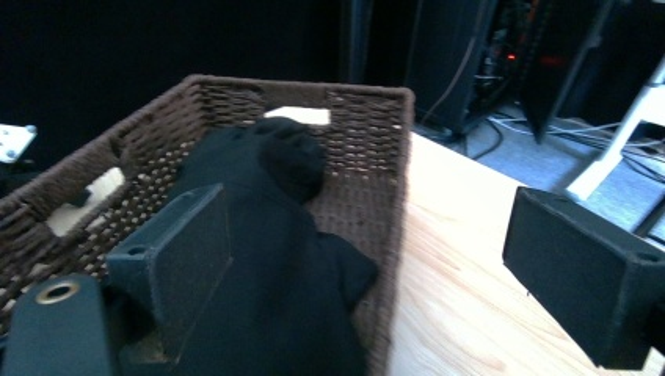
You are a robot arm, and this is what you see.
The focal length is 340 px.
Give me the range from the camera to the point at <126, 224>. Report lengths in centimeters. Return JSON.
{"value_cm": 32.4}

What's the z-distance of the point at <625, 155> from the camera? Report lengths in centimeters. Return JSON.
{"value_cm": 153.1}

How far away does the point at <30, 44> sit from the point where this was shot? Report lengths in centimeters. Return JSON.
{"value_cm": 94.1}

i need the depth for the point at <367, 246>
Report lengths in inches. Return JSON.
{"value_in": 13.7}

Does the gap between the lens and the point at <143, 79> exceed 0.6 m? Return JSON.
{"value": true}

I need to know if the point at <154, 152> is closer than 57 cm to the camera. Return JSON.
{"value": true}

